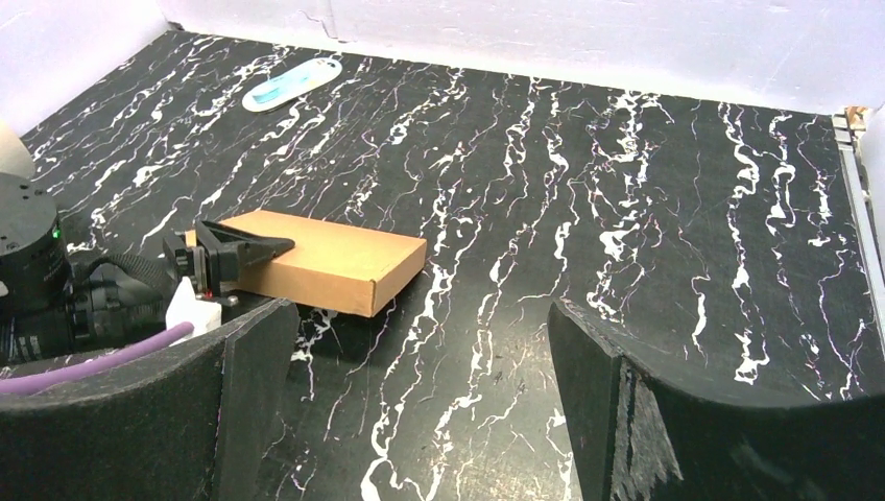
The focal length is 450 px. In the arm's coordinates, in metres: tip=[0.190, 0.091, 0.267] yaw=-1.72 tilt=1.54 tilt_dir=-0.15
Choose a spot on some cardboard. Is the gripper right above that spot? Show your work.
Cardboard: pixel (349, 266)
Spot straight below the gripper: (462, 481)
Gap right in the picture: about -0.085 m
Gap up in the picture: about 0.150 m
Picture right, in the arm's axes = (cos(yaw), sin(yaw)) = (cos(-1.72), sin(-1.72)) = (-0.149, -0.989)
Picture up, in the arm's axes = (-sin(yaw), cos(yaw)) = (0.989, -0.149)
Move = gap right * picture right + gap up * picture up = -0.085 * (-0.149, -0.989) + 0.150 * (0.989, -0.149) = (0.161, 0.062) m
Goal = tip + move = (0.190, 0.091) + (0.161, 0.062) = (0.351, 0.153) m
Distance to move = sqrt(0.161^2 + 0.062^2) = 0.173 m
Lined up (within 0.02 m)? 0.173 >= 0.02, so no
